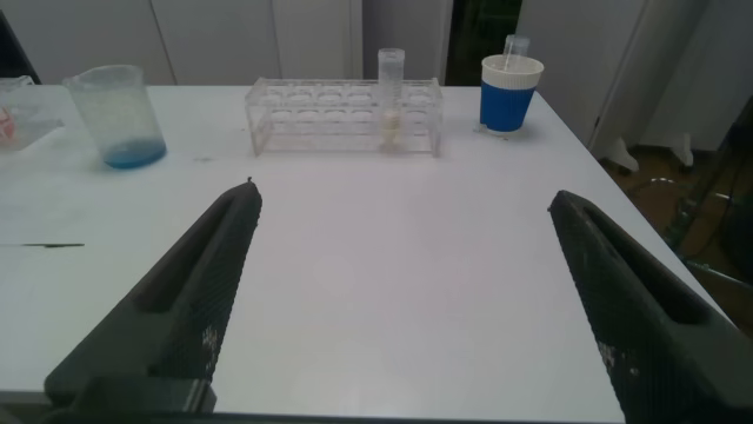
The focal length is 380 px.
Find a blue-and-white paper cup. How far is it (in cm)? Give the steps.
Location: (508, 86)
Opposite edges: (482, 93), (532, 94)
Size in the image = √((532 - 482)² + (94 - 93)²) = 50 px
Real size ≈ 6.3 cm
Distance from the camera = focal length · real size / size in the image = 380 · 6.3 / 50 = 47.9 cm
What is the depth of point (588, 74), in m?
1.456
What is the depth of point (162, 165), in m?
0.471
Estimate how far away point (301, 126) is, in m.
0.481
